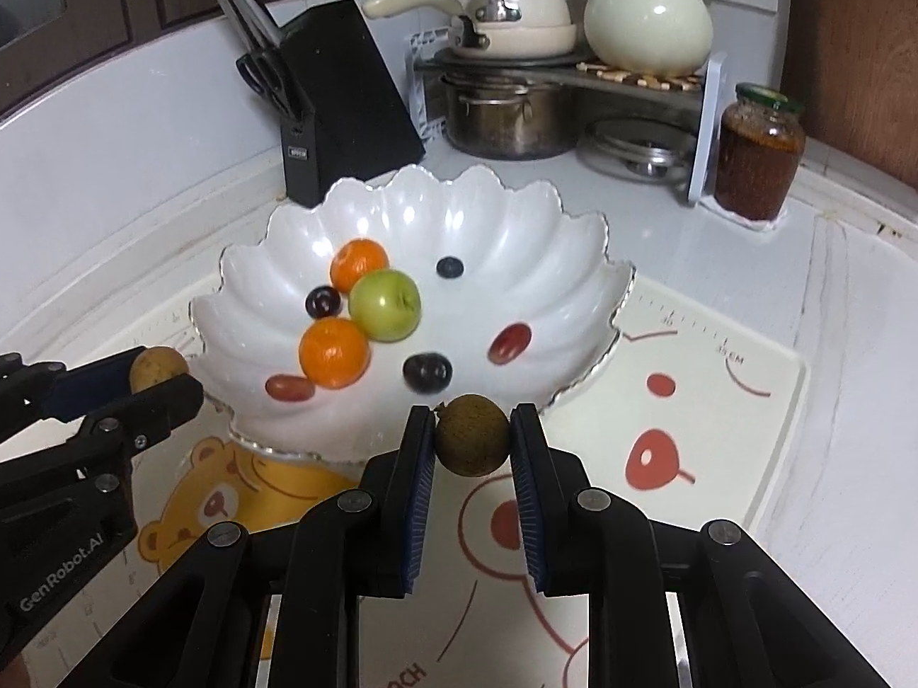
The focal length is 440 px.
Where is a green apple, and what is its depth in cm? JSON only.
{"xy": [384, 303], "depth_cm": 27.7}
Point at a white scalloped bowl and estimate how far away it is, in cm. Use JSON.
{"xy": [537, 265], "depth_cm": 33.5}
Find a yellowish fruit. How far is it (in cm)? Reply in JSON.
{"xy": [156, 364], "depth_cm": 13.2}
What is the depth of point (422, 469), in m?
0.089
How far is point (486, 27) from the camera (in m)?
0.456
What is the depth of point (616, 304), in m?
0.236
